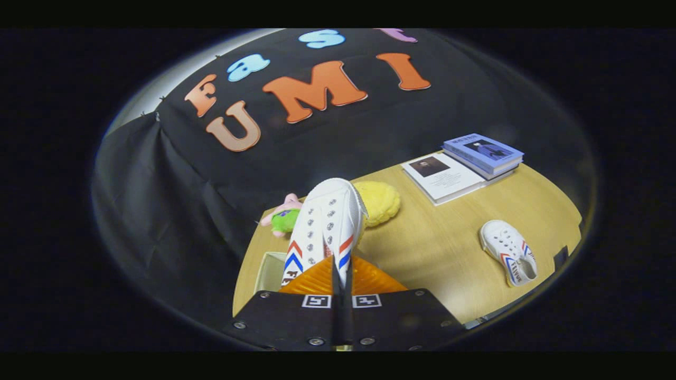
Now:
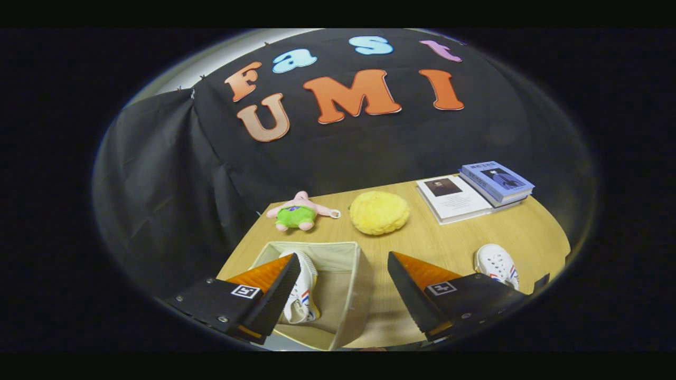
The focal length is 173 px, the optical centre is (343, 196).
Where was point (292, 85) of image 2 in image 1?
[252, 91]
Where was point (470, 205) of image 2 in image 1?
[461, 181]
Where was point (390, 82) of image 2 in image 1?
[349, 71]
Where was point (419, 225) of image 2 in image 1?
[413, 210]
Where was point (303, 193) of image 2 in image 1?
[292, 195]
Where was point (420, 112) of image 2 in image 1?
[387, 95]
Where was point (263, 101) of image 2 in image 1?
[227, 111]
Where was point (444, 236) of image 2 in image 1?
[440, 216]
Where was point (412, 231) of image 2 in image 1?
[408, 217]
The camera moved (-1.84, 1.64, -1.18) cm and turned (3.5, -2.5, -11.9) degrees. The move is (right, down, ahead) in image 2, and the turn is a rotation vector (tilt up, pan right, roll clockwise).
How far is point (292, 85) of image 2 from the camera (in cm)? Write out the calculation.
Same point in image 1: (252, 91)
Lens distortion: too large to triangulate
Depth ~ 58.7 cm
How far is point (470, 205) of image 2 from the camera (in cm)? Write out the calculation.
Same point in image 1: (461, 181)
Lens distortion: too large to triangulate
Depth ~ 41.5 cm
